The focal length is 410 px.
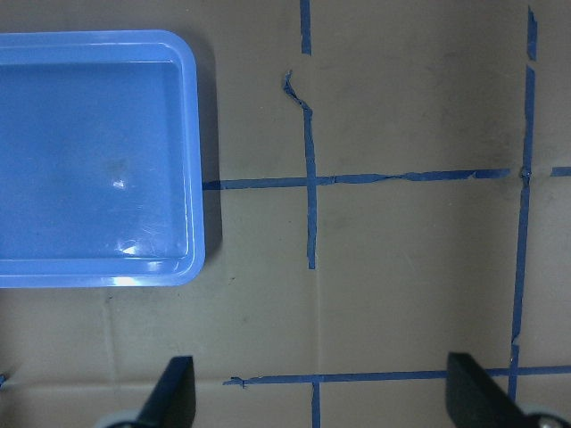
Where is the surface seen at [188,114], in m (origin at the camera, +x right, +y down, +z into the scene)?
(-0.105, -0.099, 0.424)

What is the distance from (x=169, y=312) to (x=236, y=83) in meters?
0.273

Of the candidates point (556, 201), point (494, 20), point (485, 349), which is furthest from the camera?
point (485, 349)

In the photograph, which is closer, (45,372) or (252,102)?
(252,102)

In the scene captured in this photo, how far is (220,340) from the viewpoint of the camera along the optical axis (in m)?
0.490

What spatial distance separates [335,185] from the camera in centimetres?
45.8

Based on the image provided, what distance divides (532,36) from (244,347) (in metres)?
0.468

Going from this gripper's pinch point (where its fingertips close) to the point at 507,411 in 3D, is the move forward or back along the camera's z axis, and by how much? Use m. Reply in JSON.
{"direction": "back", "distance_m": 0.049}

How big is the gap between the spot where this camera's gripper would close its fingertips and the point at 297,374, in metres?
0.365

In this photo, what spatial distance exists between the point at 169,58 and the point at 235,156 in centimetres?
12.0

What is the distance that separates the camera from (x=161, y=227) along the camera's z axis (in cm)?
46.7

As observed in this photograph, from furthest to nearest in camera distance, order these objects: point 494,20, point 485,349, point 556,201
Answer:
point 485,349 → point 556,201 → point 494,20

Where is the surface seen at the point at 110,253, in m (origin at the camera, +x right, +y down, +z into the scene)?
(-0.207, 0.049, 0.473)

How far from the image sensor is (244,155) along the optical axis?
453 mm

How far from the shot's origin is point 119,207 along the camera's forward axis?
0.463 metres

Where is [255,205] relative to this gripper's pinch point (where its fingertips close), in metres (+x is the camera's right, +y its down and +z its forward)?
(-0.050, -0.066, 0.303)

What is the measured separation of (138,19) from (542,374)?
0.615 m

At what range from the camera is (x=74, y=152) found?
454 millimetres

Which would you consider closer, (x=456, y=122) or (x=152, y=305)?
(x=456, y=122)

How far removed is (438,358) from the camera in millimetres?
493

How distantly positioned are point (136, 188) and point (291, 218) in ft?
0.578

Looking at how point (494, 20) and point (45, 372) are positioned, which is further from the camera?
point (45, 372)

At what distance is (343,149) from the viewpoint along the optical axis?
17.76 inches

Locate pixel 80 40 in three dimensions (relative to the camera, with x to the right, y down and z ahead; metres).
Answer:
(-0.209, -0.170, 0.408)

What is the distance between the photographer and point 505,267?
0.473 m

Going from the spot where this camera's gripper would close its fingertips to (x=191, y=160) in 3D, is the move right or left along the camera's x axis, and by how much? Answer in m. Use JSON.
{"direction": "left", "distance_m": 0.115}

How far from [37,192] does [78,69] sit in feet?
0.475
